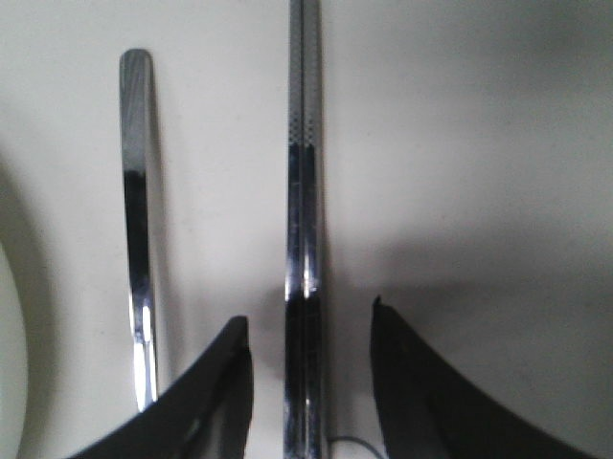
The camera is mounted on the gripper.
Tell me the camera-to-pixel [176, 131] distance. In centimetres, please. 13.8
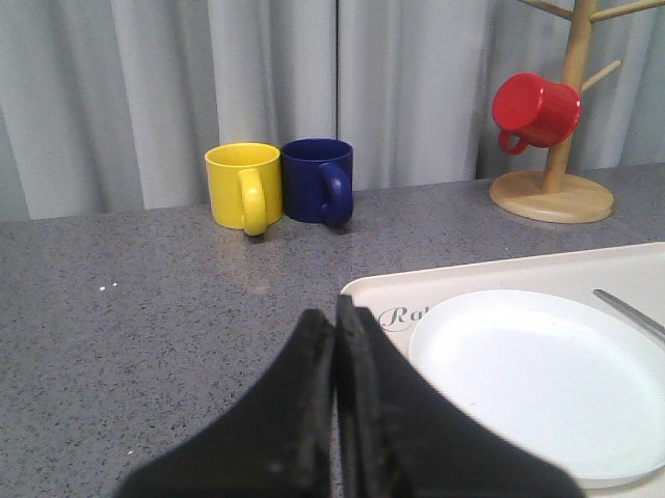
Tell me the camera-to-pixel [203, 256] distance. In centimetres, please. 55.2
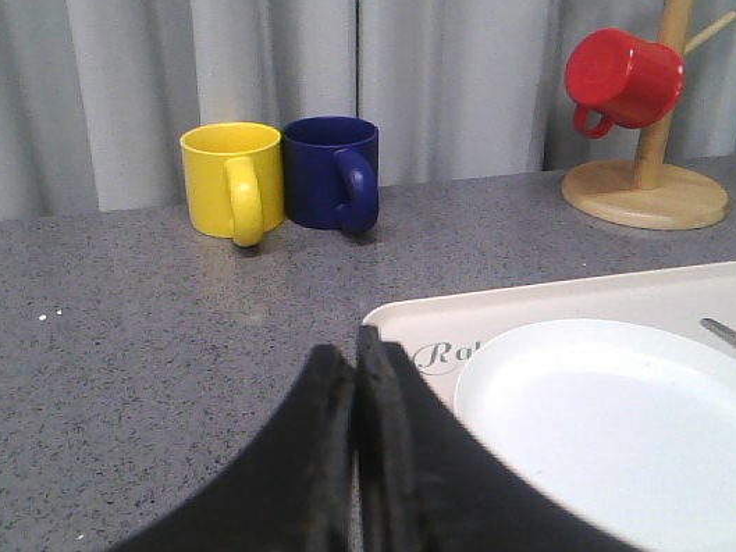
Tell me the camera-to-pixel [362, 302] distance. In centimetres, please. 51.4
